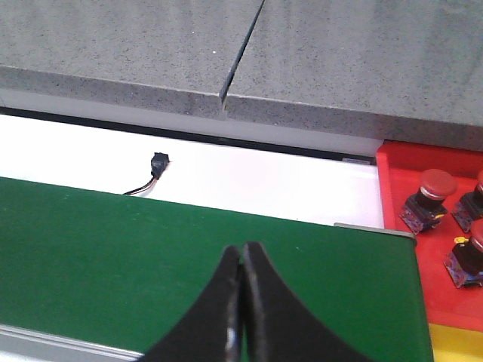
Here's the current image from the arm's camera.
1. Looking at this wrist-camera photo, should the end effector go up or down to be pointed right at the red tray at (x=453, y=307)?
down
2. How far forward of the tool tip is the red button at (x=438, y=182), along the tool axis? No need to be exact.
roughly 0.27 m
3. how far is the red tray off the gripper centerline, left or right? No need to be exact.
0.21 m right
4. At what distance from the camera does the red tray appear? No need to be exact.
roughly 0.38 m
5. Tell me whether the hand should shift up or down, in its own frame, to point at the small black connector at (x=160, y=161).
down
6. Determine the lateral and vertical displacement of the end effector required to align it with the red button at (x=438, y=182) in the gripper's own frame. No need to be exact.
0.21 m right and 0.08 m down
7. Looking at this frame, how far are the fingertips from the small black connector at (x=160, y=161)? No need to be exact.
roughly 0.41 m
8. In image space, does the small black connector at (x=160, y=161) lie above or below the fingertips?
above
